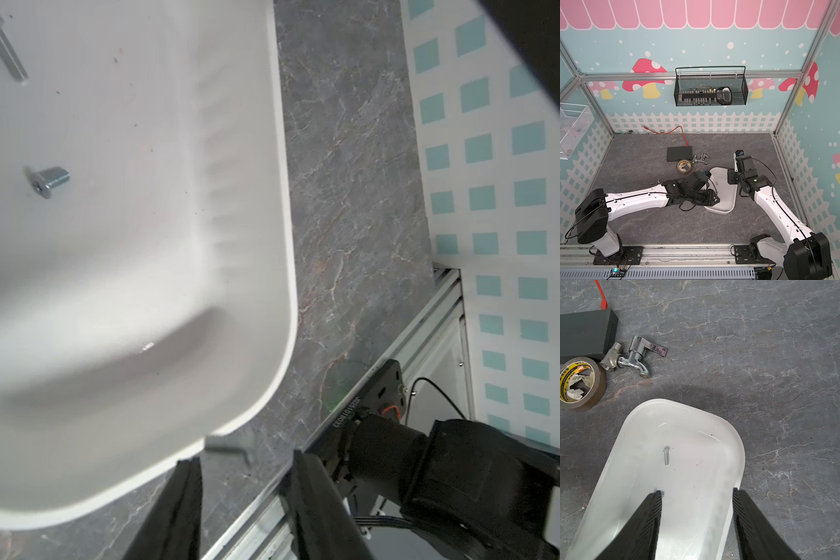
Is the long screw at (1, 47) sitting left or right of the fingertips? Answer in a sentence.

It's left for the long screw at (1, 47).

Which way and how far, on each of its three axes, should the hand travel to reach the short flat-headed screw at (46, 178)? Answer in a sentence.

That's 3.7 inches to the left, 2.4 inches up and 4.0 inches forward.

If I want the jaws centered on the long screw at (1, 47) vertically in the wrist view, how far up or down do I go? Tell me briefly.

4.4 inches up relative to the gripper axis.

